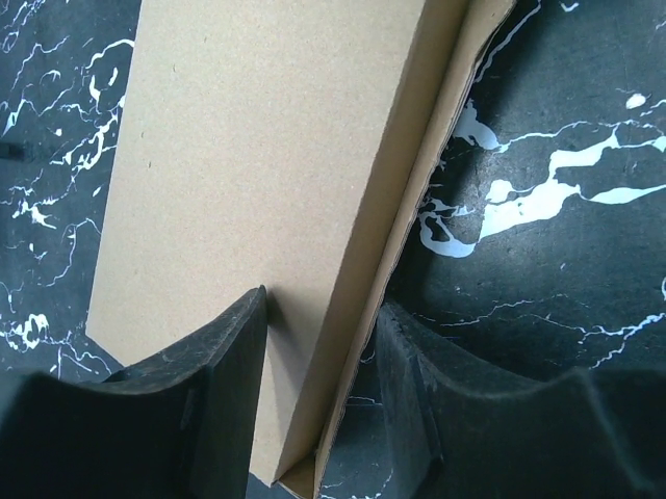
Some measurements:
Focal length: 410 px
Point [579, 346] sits 0.126m from the camera.
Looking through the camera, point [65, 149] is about 0.269m away.
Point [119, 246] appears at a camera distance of 0.192m.
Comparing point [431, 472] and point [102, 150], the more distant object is point [102, 150].
